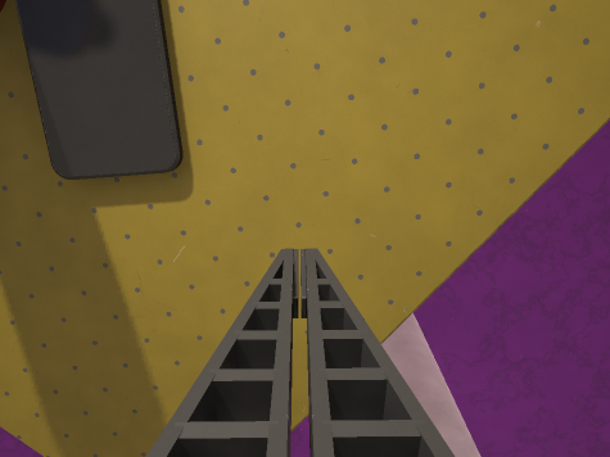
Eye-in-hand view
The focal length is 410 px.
Operator: Give the depth of pixel (156, 127) relative to the camera.
Robot: 201 millimetres
Operator: Could you check if the phone at pixel (100, 73) is closer to the camera than 300 millimetres? True or false?
Robot: true
Operator: which of pixel (456, 334) and pixel (129, 331) does the camera see from farther away
Robot: pixel (456, 334)
Operator: What distance separates pixel (148, 194) from the camera?
Robot: 218 millimetres
Operator: What's the depth to pixel (55, 100)?
Robot: 200 millimetres
Operator: What depth does the camera see pixel (91, 100) at?
Robot: 200 millimetres
Operator: What's the camera depth reading for pixel (4, 126)?
Robot: 213 millimetres
Operator: What is the Euclidean distance between the phone at pixel (100, 73) and pixel (148, 194)?
Robot: 62 millimetres
